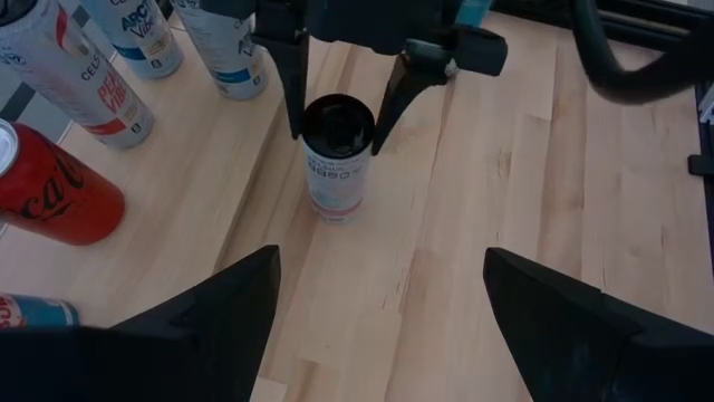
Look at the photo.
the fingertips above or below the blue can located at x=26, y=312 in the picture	Above
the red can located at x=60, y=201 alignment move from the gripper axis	Left by 23cm; down by 3cm
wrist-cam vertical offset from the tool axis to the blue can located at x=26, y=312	Down by 10cm
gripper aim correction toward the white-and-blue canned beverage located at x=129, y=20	Left by 22cm; up by 10cm
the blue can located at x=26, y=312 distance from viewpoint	26cm
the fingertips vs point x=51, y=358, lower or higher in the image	Higher
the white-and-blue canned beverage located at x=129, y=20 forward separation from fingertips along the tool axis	26cm
